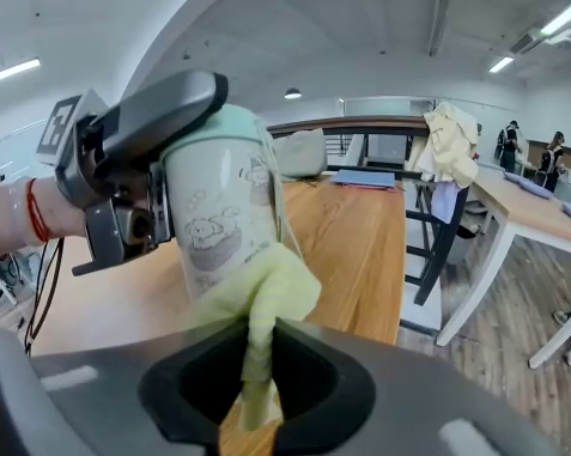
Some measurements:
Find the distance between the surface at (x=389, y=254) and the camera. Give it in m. Approximately 0.268 m.
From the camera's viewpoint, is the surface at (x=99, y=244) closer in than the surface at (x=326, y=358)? No.
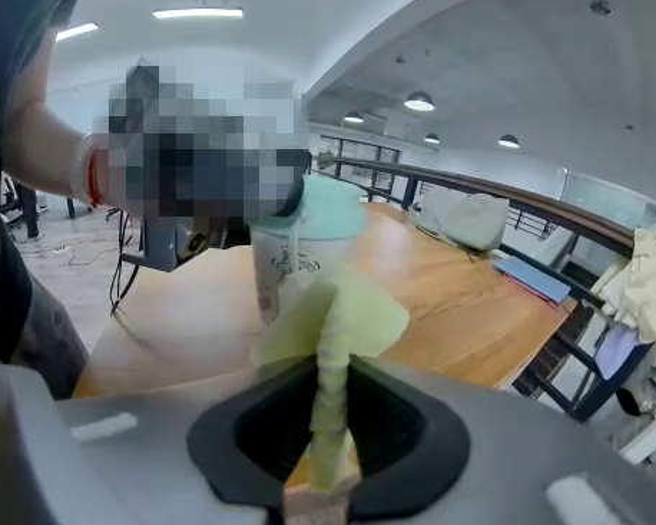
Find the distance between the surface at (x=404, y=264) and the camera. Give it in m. Approximately 0.494 m.
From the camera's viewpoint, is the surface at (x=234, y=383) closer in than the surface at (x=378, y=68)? Yes.
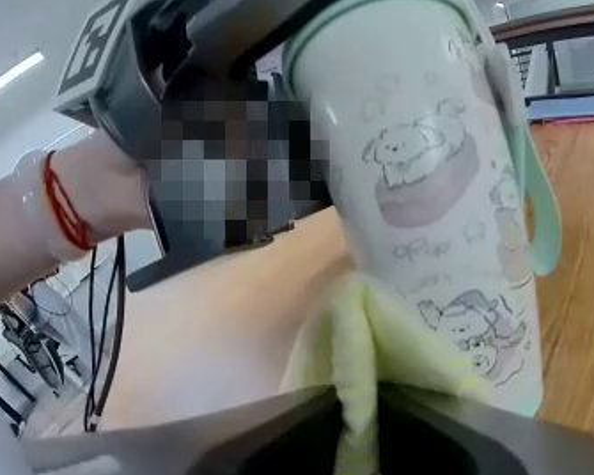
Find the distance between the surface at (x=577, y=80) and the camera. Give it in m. Approximately 2.822 m.
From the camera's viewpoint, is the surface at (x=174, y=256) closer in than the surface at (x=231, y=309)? Yes.
